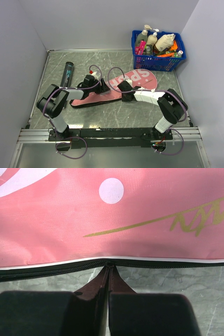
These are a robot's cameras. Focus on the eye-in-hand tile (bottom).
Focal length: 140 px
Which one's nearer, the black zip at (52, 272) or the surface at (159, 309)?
surface at (159, 309)

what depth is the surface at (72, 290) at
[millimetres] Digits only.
166

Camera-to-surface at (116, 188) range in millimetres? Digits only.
104

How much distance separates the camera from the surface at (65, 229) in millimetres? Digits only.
122

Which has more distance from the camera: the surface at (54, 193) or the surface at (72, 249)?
surface at (72, 249)

